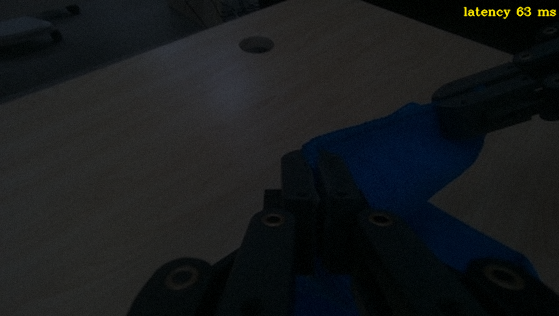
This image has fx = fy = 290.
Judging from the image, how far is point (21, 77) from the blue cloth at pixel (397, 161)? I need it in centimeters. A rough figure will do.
173 cm or so.

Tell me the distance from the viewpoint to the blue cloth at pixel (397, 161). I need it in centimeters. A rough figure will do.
13 cm, roughly.

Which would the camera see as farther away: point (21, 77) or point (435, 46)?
I think point (21, 77).

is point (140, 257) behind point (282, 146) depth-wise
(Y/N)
N

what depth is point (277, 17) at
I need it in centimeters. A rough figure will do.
I'd say 46 cm.

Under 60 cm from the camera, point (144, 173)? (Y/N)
Y

